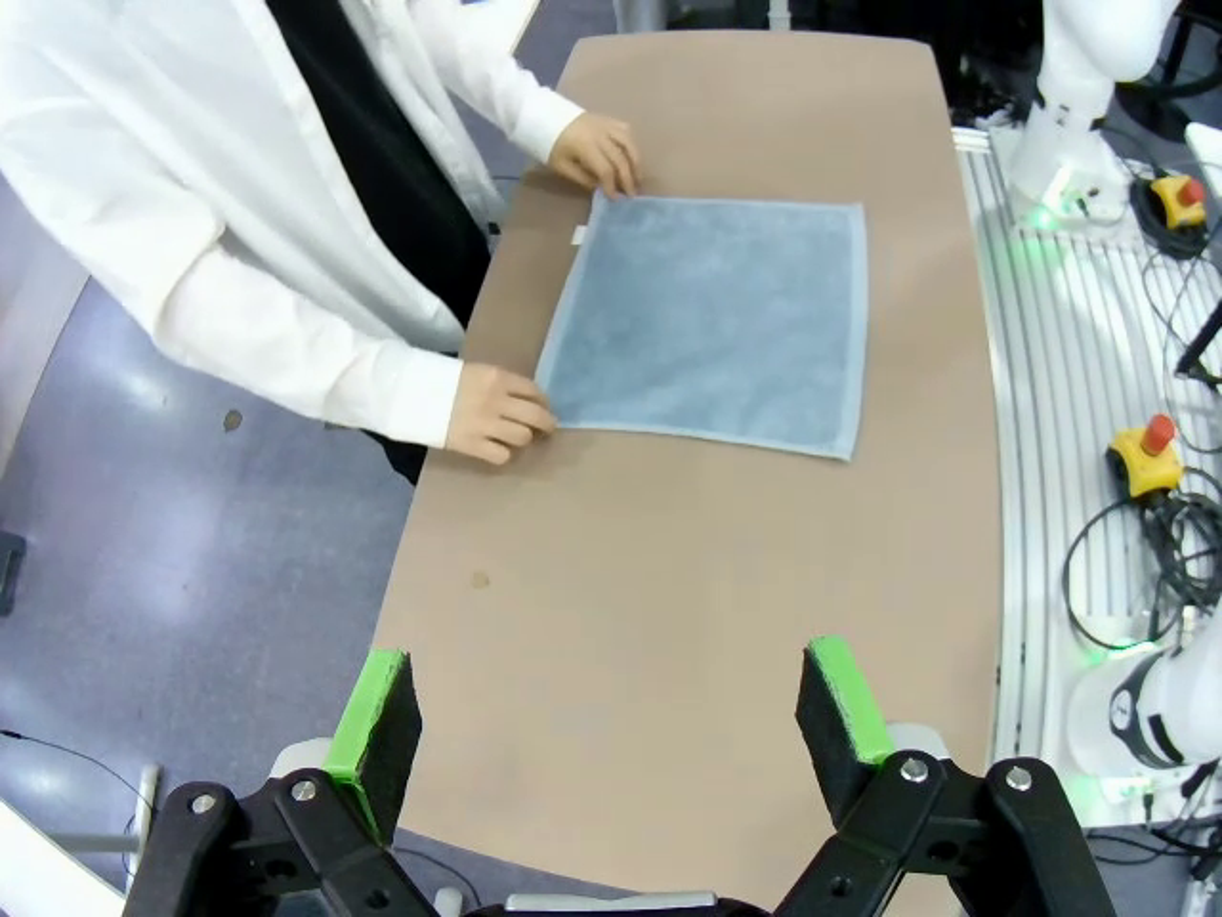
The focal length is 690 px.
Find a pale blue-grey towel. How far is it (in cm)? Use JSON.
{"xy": [711, 319], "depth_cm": 74.4}
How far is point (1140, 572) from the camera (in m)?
0.657
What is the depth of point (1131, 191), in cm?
85.0
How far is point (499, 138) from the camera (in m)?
2.314
